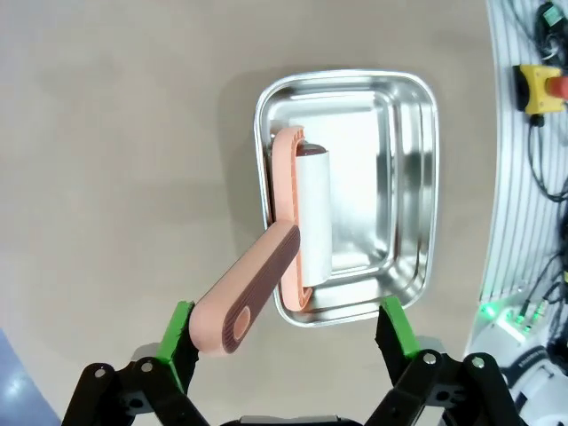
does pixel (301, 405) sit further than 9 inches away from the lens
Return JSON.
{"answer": true}
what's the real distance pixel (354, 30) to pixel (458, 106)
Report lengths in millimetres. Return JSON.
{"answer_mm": 119}
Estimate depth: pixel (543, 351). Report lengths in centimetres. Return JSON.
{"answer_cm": 42.7}
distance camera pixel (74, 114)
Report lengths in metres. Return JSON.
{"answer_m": 0.222}
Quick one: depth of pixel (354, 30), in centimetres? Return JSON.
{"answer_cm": 22.8}
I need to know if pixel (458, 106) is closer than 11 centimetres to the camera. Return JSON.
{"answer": false}
